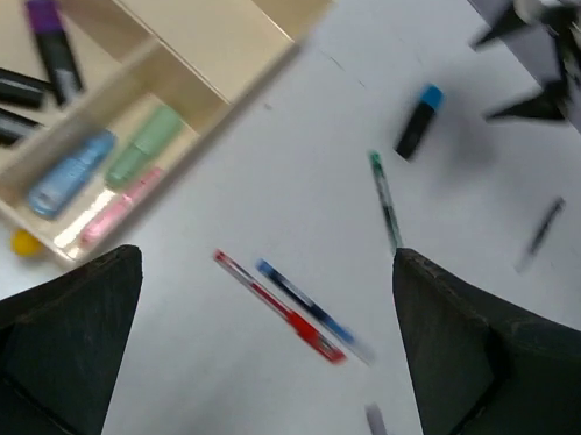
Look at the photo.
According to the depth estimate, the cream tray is forty-four centimetres from the camera.
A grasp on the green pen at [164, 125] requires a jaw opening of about two centimetres.
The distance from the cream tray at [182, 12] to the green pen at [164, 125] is thirteen centimetres.
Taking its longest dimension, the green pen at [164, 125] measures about eight centimetres.
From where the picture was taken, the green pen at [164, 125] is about thirty-nine centimetres away.
